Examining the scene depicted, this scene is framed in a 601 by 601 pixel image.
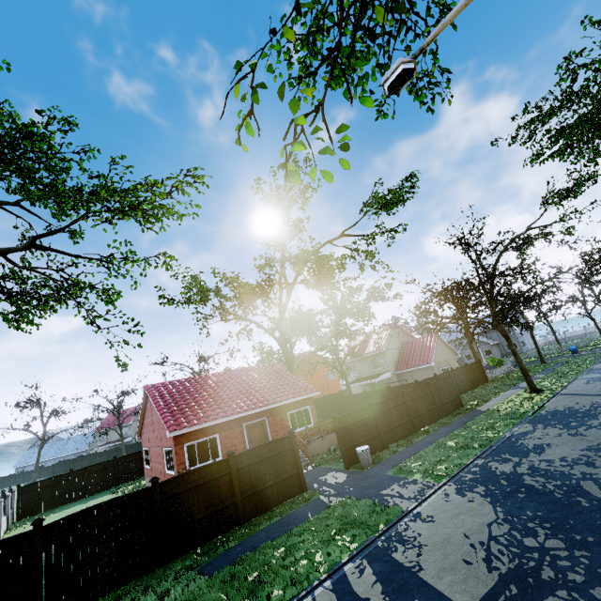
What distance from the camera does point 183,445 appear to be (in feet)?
54.6

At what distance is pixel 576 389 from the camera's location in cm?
1978

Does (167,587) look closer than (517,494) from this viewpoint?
Yes

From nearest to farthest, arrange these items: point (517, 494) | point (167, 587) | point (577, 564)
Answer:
point (577, 564)
point (167, 587)
point (517, 494)

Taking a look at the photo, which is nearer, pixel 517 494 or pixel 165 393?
pixel 517 494

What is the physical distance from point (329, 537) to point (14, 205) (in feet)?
110

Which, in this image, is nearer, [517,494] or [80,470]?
[517,494]

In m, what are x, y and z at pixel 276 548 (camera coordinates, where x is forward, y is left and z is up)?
(8.97, 0.71, -7.41)

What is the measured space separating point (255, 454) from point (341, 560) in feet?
18.0

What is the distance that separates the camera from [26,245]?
17109 mm

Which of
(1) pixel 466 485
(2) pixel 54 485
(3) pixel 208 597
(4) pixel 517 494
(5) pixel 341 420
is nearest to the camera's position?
(3) pixel 208 597

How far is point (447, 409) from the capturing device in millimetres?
21047

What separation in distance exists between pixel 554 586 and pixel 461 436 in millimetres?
11137

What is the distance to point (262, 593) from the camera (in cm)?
715

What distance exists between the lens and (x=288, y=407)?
21203 mm

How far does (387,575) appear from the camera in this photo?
22.3 feet

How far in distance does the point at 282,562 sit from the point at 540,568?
600 cm

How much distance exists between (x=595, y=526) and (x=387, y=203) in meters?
28.5

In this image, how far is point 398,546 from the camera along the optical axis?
7.78 meters

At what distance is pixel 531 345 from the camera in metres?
60.5

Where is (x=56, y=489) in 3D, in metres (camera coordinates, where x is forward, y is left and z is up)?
(24.94, 20.22, -15.70)

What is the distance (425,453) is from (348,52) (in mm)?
15421

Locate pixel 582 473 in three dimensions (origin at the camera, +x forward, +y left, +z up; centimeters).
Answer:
(895, -840, -516)
